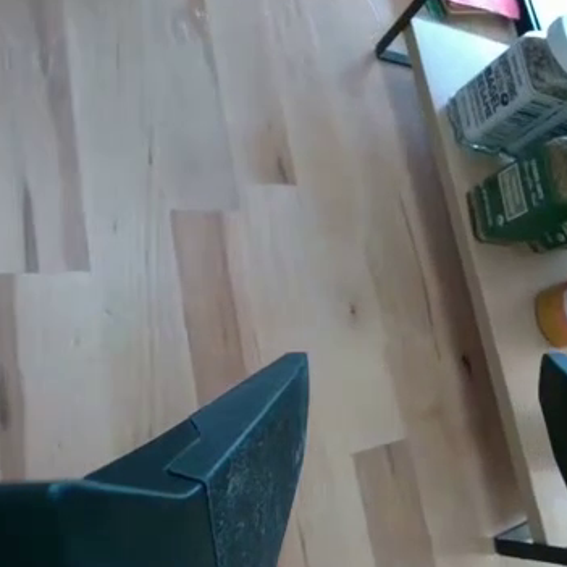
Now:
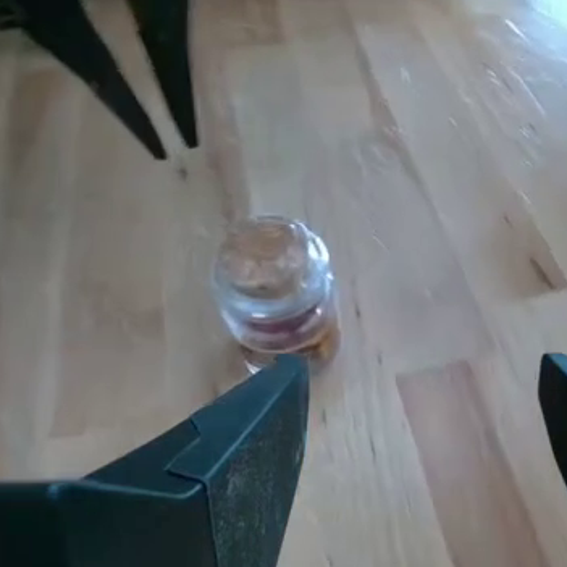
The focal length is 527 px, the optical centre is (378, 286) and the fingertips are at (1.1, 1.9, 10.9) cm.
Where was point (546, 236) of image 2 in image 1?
[292, 148]
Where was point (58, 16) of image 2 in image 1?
out of view
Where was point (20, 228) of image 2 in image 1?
out of view
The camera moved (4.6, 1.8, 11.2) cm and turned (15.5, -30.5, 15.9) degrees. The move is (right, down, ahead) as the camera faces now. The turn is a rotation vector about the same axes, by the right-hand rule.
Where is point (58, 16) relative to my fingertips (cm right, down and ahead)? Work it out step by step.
In image 1: out of view, so can't triangulate
Depth by eye ≈ 18.6 cm
Right of the camera = (x - centre x) · depth / focal length = (58 - 378) · 18.6 / 527 = -11.3 cm
Down from the camera = (y - centre y) · depth / focal length = (16 - 286) · 18.6 / 527 = -9.5 cm
Offset = (right, down, depth) - fingertips = (-11.3, -9.5, 18.6) - (1.1, 1.9, 10.9) = (-12.4, -11.4, 7.7) cm
Would the fingertips close on that exact spot? no
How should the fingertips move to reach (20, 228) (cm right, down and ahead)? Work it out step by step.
In image 1: out of view, so can't triangulate
Depth by eye ≈ 25.4 cm
Right of the camera ≈ -17.5 cm
Down from the camera ≈ -2.8 cm
Offset = (right, down, depth) - fingertips = (-17.5, -2.8, 25.4) - (1.1, 1.9, 10.9) = (-18.6, -4.7, 14.5) cm
Would the fingertips close on that exact spot? no
